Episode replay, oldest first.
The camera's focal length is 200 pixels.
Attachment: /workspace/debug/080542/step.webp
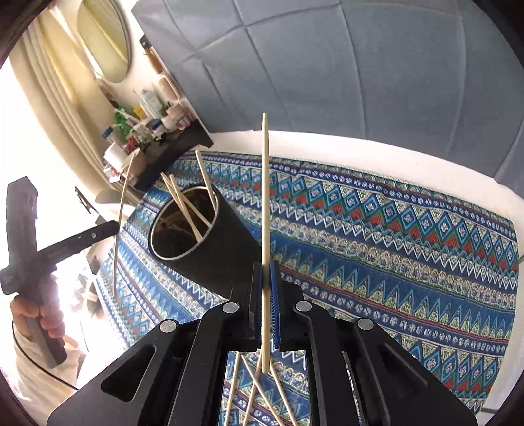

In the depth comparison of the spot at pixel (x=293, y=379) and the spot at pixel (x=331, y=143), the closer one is the spot at pixel (x=293, y=379).
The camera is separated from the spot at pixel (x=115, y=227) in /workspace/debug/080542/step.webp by 207 millimetres.
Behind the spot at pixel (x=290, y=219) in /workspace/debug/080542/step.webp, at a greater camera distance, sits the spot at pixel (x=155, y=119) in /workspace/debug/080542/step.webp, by 354 millimetres.
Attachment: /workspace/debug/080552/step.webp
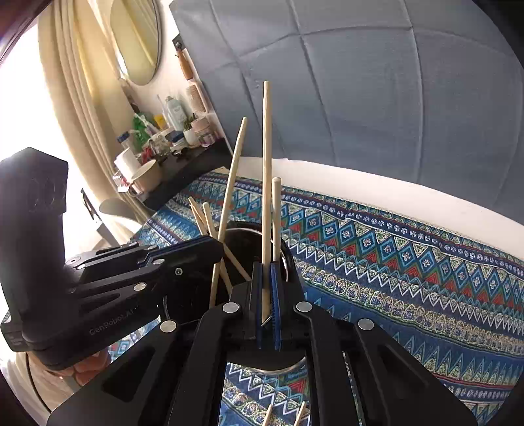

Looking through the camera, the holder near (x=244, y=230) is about 165 millimetres away.
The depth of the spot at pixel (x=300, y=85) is 348 millimetres.
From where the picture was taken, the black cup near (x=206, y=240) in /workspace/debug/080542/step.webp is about 187 millimetres away.
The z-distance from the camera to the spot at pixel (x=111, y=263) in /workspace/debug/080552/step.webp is 118 millimetres.
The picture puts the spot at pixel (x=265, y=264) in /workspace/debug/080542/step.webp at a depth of 121 millimetres.
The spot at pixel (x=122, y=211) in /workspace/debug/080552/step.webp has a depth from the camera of 741 millimetres.
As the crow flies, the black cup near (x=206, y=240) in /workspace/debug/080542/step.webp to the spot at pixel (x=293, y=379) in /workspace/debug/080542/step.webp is 223 millimetres.
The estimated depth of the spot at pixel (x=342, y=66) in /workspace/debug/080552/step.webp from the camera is 262 millimetres.
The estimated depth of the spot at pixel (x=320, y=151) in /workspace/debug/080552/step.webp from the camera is 451 millimetres.
